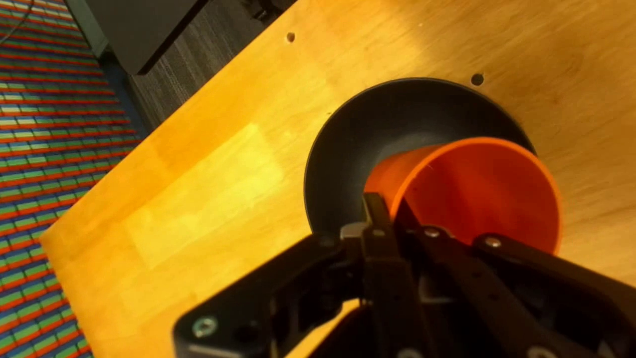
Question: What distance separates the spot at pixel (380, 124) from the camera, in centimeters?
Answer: about 29.9 cm

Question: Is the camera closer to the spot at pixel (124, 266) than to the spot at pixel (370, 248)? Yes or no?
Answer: no

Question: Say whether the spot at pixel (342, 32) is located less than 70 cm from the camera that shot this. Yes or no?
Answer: yes

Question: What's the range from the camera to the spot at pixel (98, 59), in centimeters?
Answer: about 151.4 cm

